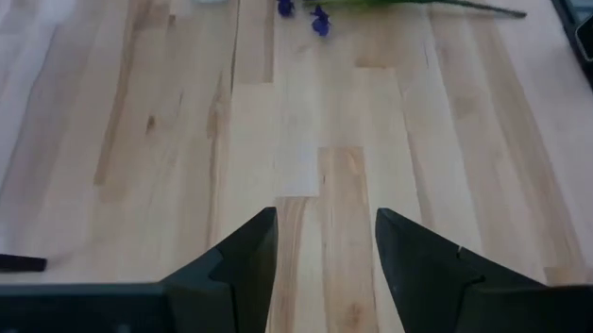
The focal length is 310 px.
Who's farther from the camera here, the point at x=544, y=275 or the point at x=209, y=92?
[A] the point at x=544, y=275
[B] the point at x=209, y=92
B
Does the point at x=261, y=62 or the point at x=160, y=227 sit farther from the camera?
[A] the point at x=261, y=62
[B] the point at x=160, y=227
A
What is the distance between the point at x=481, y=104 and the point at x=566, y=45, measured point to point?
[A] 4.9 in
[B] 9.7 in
A
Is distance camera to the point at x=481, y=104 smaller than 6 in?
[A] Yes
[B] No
B
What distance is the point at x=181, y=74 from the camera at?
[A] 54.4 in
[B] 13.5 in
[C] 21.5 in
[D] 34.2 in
B
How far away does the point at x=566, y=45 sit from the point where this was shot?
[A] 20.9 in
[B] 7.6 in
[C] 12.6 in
C
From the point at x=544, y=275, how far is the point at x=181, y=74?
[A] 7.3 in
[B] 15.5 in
B
